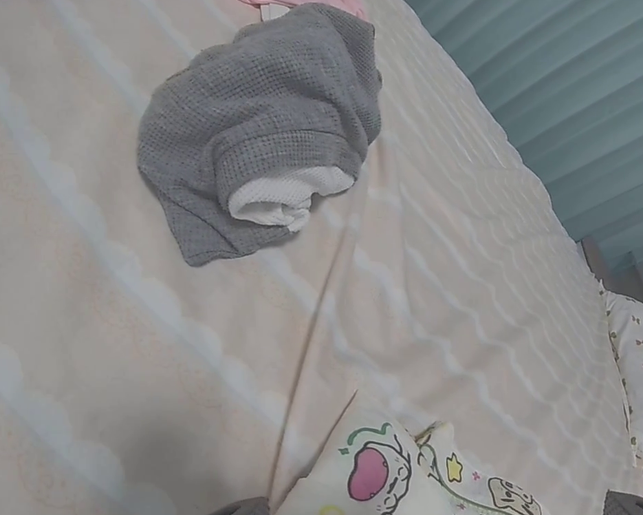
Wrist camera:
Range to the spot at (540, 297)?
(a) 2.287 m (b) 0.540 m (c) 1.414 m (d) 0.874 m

(b)

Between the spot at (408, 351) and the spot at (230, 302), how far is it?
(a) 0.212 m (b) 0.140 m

(b)

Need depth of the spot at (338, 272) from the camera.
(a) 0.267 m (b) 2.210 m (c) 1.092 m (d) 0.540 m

(a)

